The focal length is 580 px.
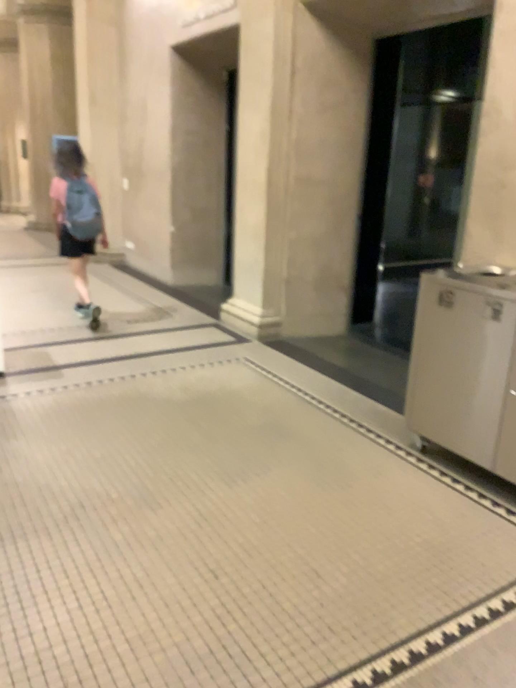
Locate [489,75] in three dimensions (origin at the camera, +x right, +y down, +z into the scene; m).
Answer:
(1.27, -1.42, 3.17)

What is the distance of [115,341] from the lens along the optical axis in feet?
15.8

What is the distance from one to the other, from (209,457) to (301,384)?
4.08 ft

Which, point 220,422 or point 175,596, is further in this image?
point 220,422

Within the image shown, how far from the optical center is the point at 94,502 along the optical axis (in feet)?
8.64

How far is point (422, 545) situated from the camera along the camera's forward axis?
2.43 m

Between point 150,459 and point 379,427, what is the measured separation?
1.38 meters

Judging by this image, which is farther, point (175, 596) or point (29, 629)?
point (175, 596)

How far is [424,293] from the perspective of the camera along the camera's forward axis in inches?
119

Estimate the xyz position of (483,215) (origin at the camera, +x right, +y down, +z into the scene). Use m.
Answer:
(1.30, -0.69, 3.32)

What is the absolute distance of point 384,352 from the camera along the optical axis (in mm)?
4984

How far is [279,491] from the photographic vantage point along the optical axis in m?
2.78

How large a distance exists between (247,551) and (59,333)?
311 centimetres

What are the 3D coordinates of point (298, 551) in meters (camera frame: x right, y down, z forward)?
(0.17, 0.87, 2.37)

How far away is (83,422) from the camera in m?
3.44

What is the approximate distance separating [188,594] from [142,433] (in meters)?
1.34

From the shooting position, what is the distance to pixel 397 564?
231cm

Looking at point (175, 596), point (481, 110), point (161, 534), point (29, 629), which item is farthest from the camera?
point (481, 110)

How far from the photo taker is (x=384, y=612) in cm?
205

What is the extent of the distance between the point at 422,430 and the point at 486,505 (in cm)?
52

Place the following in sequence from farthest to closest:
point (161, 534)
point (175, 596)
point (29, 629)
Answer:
1. point (161, 534)
2. point (175, 596)
3. point (29, 629)

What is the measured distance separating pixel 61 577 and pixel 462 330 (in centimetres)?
207

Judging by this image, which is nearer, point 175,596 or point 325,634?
point 325,634
